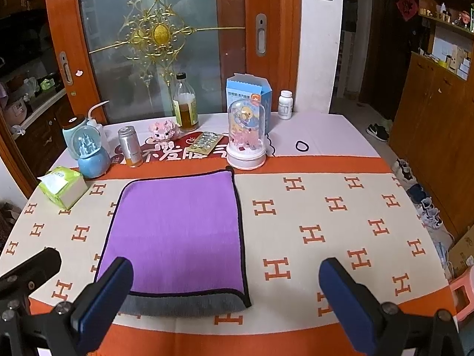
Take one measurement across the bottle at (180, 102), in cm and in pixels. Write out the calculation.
True span ≈ 7.5 cm
Edge pixels: (172, 103), (196, 101)
Span in the image = √((196 − 172)² + (103 − 101)²) = 24 px
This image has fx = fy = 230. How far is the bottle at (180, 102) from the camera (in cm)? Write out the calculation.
Depth = focal length × true span ÷ span in the image = 230 × 7.5 ÷ 24 = 71.9 cm
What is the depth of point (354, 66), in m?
2.532
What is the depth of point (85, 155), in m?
0.555
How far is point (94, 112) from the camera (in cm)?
81.6
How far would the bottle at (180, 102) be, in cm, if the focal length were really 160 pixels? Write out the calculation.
Depth = focal length × true span ÷ span in the image = 160 × 7.5 ÷ 24 = 50.0 cm
